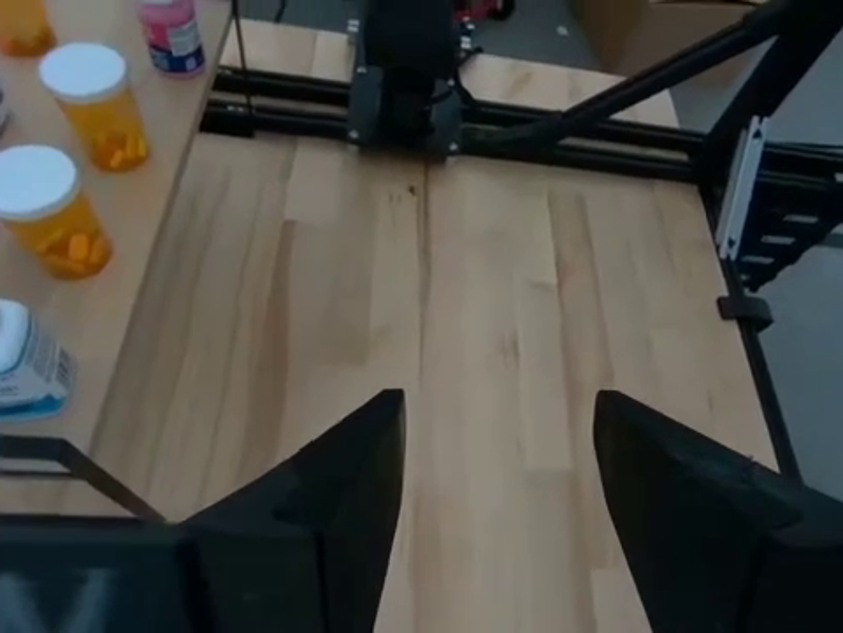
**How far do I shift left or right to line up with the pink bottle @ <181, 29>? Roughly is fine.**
left 0.21 meters

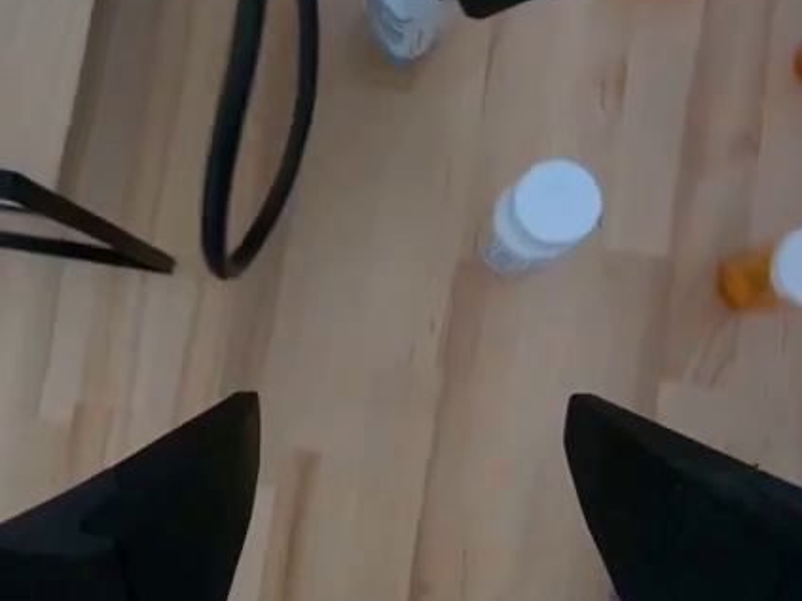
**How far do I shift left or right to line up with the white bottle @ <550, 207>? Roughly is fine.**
right 0.08 meters

